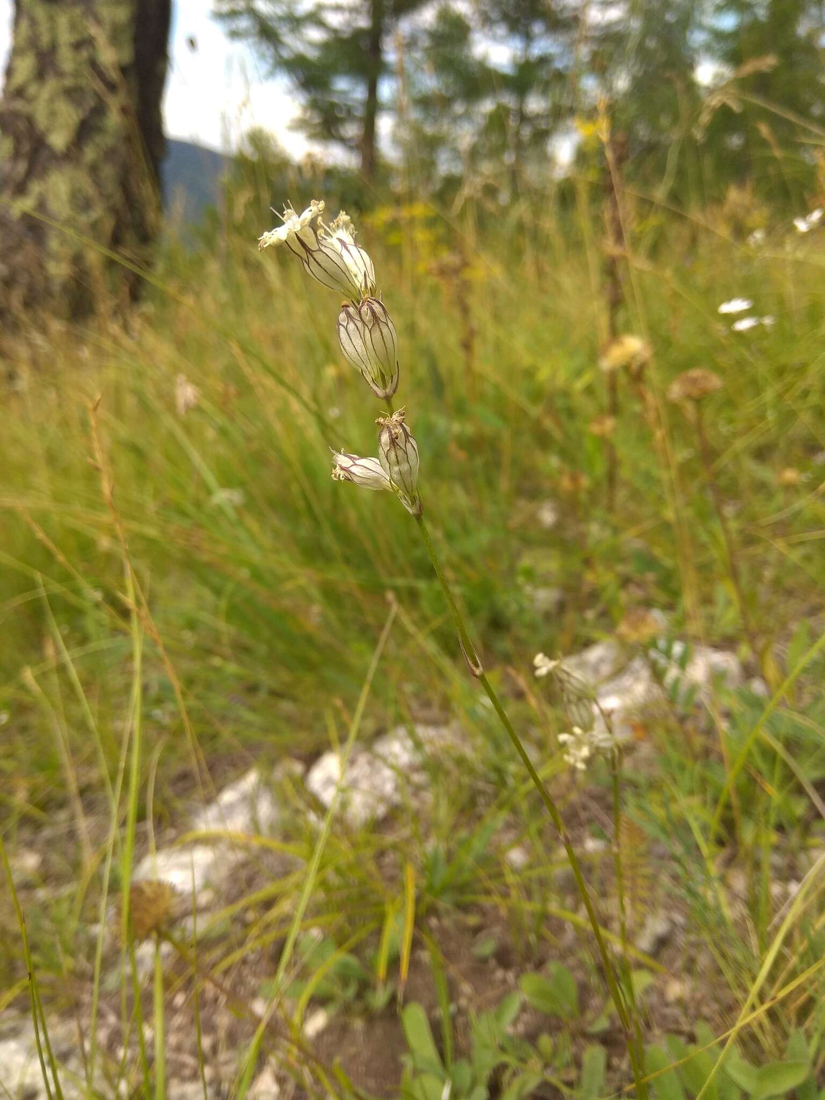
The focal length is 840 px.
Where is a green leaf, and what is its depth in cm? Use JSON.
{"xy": [419, 1036], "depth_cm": 32.0}
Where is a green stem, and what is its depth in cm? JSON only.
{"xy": [551, 811], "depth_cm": 23.3}
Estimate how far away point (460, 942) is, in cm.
37.3
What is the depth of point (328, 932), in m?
0.38
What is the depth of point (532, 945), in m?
0.36
